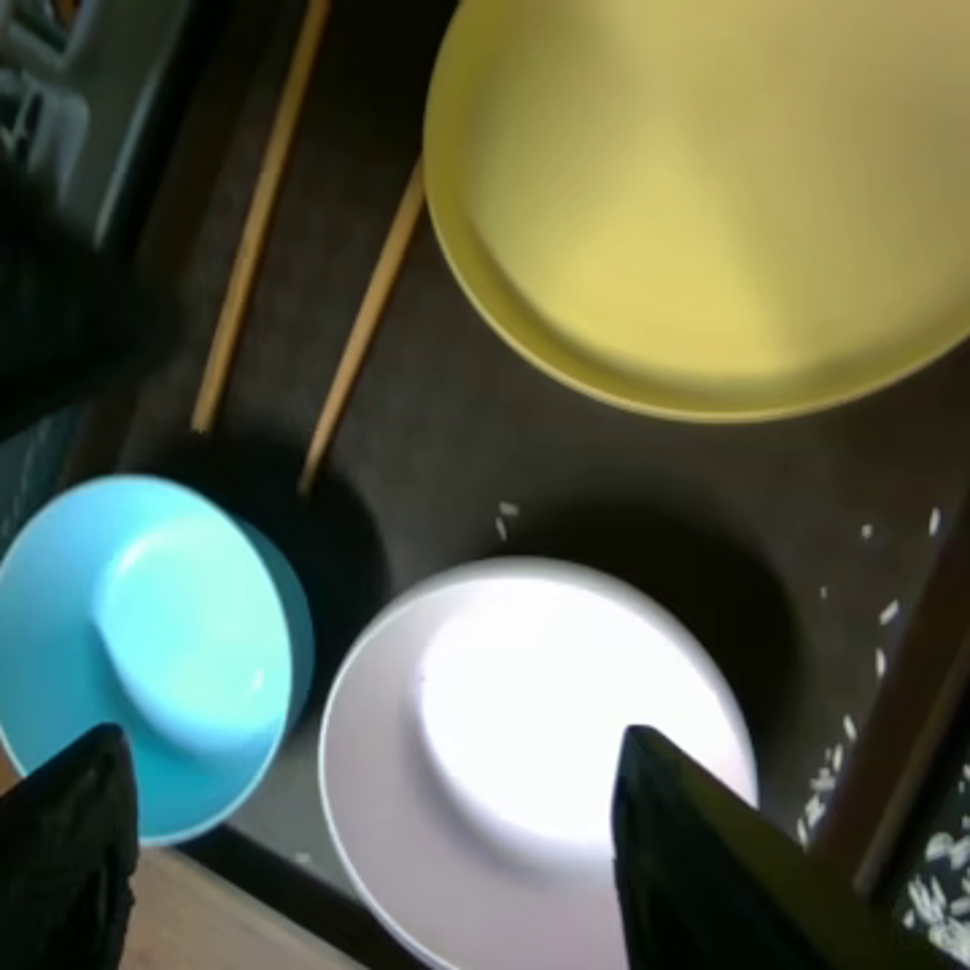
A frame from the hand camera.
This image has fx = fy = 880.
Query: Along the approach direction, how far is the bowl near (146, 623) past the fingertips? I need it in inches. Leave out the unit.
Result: 8.3
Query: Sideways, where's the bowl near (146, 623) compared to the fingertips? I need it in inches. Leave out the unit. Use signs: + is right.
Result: -3.3
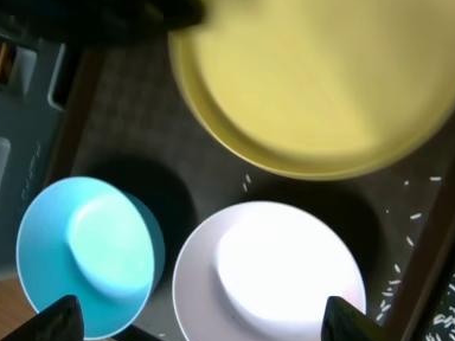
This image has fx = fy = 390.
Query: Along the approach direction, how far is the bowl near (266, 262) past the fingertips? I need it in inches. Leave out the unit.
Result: 6.1
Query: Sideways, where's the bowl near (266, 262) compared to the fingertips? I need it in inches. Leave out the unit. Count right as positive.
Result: 1.9
